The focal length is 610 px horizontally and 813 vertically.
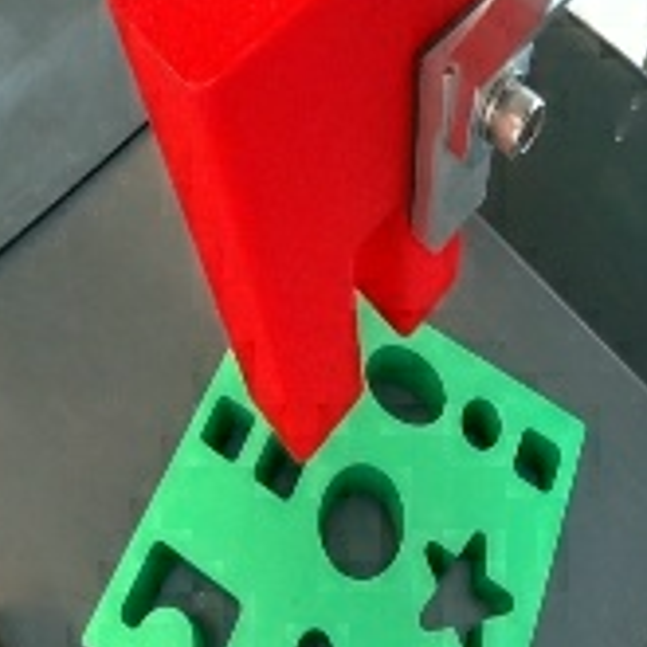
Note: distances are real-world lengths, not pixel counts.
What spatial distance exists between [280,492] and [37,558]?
0.538ft

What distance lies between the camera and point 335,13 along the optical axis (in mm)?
99

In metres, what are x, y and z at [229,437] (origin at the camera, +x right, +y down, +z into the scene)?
(-0.065, 0.060, 0.441)

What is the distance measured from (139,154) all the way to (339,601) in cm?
33.2

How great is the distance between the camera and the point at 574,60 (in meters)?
0.397

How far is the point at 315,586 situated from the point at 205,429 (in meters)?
0.103

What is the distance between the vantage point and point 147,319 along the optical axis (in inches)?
19.02

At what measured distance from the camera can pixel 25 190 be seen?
1.645 ft

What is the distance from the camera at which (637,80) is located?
1.224 feet

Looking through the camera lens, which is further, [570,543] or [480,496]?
[570,543]

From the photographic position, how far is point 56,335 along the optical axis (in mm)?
480

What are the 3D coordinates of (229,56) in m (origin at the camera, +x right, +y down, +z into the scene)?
(-0.014, -0.031, 0.094)

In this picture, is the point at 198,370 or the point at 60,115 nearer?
the point at 198,370

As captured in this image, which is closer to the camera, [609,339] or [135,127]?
[609,339]

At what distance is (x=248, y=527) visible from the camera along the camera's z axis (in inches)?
14.99

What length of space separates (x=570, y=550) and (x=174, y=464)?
0.271 m

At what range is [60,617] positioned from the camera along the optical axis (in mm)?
415
